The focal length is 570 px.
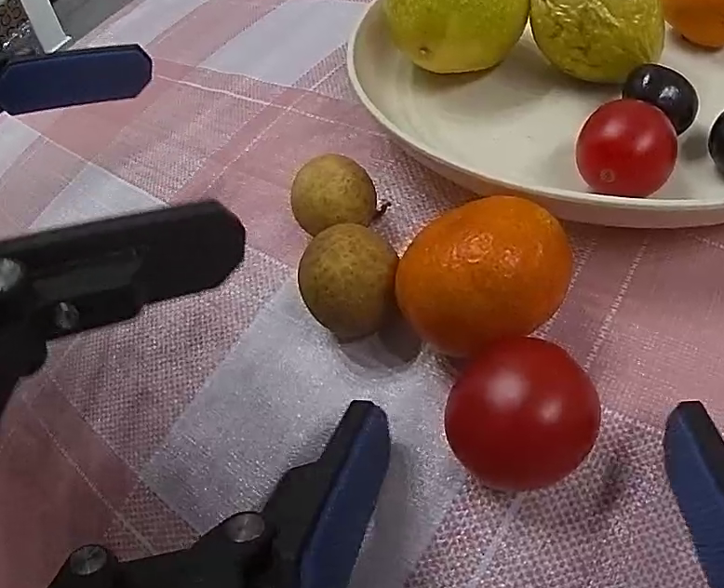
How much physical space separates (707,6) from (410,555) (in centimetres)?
20.9

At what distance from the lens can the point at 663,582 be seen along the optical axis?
0.095m

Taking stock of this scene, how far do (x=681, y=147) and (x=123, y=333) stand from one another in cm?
19.0

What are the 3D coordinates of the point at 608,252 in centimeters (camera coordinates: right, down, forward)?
(6.7, -1.1, 14.6)

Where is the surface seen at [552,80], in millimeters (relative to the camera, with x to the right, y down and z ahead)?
(67, -79, 191)

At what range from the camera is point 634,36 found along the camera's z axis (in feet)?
0.504

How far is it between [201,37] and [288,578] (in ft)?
0.979

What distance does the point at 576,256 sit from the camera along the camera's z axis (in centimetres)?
14.8

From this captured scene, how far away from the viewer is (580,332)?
0.134 metres

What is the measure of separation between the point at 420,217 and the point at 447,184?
0.049 feet

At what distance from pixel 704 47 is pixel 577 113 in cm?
7.4

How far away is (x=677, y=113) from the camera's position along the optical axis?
0.145m

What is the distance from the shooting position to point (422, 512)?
120mm

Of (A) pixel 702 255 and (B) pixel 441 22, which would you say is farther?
(B) pixel 441 22

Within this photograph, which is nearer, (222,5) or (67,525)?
(67,525)

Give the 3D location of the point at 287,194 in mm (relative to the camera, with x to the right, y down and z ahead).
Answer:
(-26, -33, 192)

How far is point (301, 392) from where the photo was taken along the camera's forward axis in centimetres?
14.6

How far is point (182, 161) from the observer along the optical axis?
0.222 m

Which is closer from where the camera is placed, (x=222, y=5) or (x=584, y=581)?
(x=584, y=581)

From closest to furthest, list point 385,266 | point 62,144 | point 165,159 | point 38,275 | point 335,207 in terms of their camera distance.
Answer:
point 38,275 < point 385,266 < point 335,207 < point 165,159 < point 62,144

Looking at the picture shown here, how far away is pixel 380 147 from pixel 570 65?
0.072 meters

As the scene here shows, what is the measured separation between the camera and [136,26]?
0.340 m

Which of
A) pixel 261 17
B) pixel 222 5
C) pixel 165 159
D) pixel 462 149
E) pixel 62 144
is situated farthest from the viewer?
pixel 222 5
